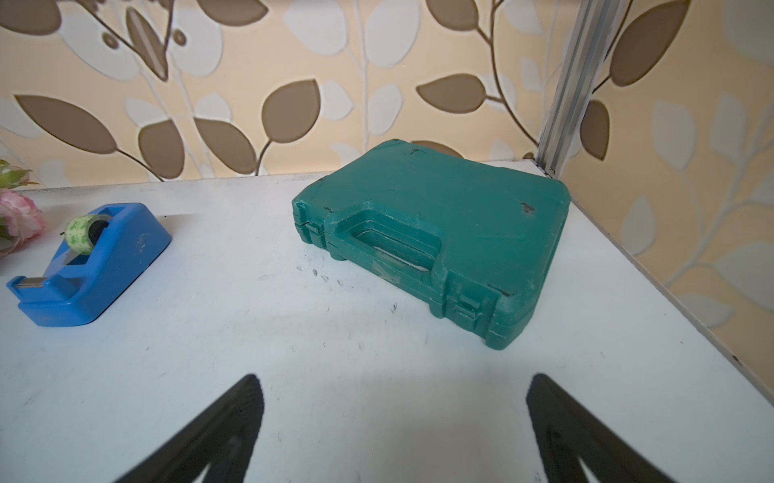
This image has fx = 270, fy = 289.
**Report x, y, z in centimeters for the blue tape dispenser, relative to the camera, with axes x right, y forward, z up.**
(-27.2, 24.5, -2.9)

